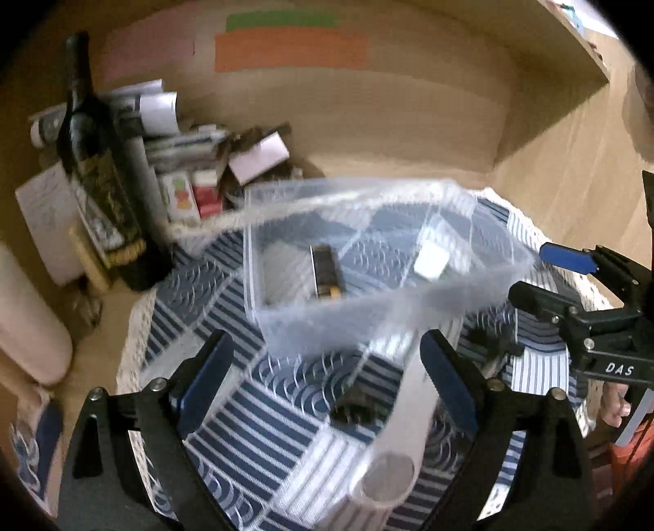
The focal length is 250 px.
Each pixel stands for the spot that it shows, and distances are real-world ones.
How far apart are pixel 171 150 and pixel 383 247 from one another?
26.4 cm

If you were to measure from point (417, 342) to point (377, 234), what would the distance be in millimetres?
153

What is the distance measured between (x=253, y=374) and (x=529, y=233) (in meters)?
0.470

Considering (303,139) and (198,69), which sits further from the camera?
(303,139)

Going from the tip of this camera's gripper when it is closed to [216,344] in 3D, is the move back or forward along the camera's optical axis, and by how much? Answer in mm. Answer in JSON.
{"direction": "back", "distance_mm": 37}

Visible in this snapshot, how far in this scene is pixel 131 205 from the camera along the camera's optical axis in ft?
0.590

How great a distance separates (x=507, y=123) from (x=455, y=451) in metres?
0.544

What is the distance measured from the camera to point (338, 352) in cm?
19.3

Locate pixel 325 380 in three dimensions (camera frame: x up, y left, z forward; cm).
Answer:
(-8.9, 0.1, 17.7)

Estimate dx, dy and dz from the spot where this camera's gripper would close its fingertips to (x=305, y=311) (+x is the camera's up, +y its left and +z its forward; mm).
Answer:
(8, 12, 10)

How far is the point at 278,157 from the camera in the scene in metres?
0.284

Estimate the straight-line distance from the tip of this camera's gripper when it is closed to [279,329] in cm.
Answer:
3.7

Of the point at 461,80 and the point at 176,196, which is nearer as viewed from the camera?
the point at 176,196

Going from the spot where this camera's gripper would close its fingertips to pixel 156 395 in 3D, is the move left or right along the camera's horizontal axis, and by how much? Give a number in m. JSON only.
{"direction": "left", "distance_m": 0.056}

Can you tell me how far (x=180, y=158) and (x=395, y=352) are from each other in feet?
0.915

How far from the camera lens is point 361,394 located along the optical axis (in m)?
0.170

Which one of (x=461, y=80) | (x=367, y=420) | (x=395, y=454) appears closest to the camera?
(x=395, y=454)

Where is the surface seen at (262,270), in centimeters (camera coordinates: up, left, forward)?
(-0.7, 6.7, 25.5)

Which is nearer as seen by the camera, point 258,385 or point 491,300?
point 258,385

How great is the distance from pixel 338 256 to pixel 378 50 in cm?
30.3

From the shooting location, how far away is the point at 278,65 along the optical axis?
25.4cm

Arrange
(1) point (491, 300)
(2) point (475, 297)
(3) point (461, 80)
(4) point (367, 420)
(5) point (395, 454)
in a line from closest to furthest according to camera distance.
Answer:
1. (5) point (395, 454)
2. (4) point (367, 420)
3. (2) point (475, 297)
4. (1) point (491, 300)
5. (3) point (461, 80)

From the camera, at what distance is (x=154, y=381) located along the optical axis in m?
0.067

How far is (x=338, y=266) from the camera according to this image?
10.48 inches

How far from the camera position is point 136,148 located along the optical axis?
173 mm

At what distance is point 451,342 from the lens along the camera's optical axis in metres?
0.204

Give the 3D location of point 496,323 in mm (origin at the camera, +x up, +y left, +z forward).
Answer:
(-64, -181, 218)
